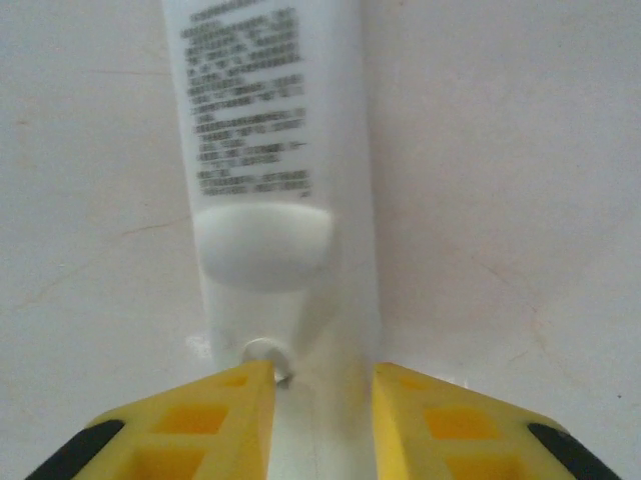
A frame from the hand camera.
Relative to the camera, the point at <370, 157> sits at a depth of 11 centimetres.
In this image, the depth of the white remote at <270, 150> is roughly 8 centimetres.
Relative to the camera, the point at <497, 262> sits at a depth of 11 centimetres.
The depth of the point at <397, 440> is 7 centimetres.
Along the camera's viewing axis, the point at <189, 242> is 12 centimetres out.
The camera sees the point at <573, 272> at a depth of 11 centimetres.
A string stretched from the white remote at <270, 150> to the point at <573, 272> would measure 9 centimetres.
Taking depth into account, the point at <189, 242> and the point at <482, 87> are 9 centimetres apart.
